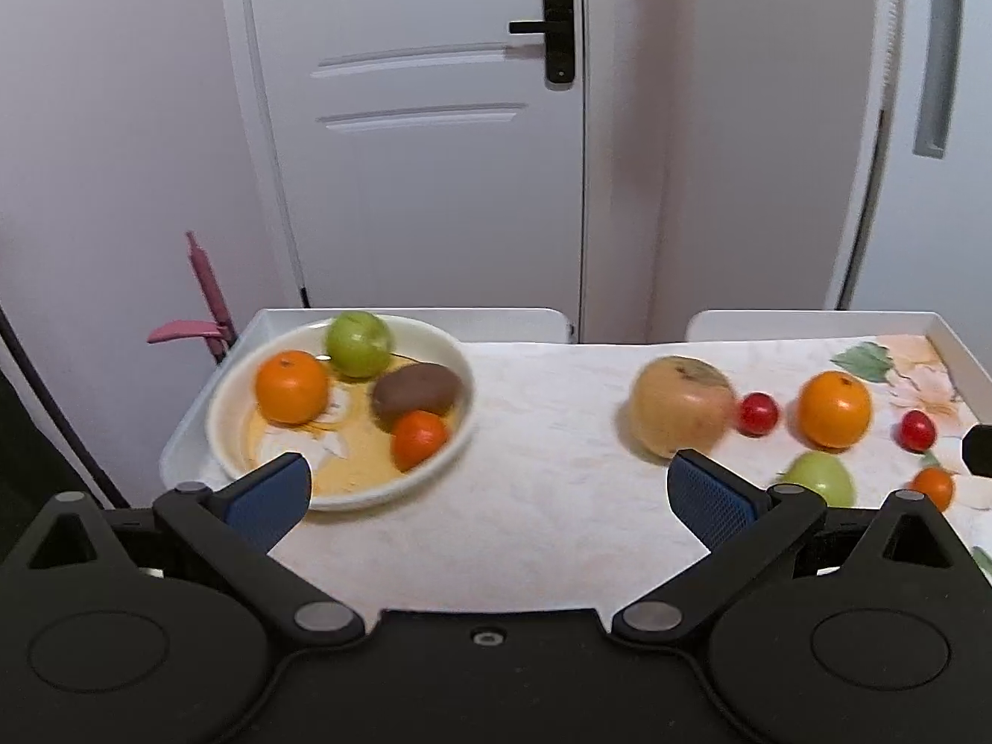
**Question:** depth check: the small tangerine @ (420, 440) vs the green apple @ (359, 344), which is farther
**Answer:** The green apple.

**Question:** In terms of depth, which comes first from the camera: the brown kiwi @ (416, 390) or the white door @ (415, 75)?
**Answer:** The brown kiwi.

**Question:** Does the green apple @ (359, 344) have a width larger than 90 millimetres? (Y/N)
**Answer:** N.

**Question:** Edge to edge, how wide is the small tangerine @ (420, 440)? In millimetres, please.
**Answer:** 41 millimetres.

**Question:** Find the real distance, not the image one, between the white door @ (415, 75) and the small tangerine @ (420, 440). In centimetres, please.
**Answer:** 104 centimetres.

